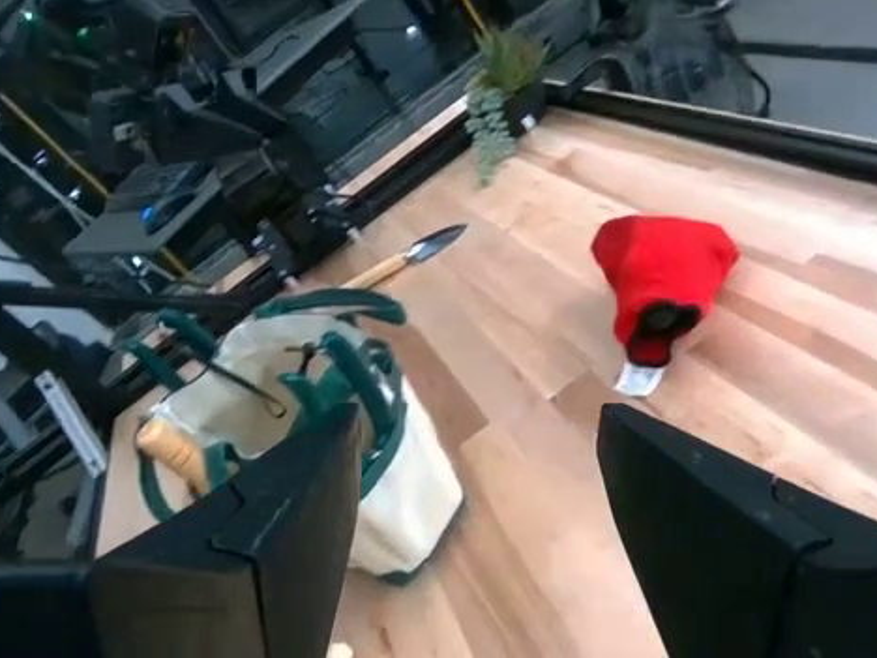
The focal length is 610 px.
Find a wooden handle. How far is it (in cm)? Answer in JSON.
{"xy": [162, 441], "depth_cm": 32.7}
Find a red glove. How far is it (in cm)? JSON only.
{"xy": [666, 255], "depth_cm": 40.4}
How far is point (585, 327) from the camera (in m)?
0.481
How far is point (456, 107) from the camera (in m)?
0.943
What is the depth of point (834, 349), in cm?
35.8
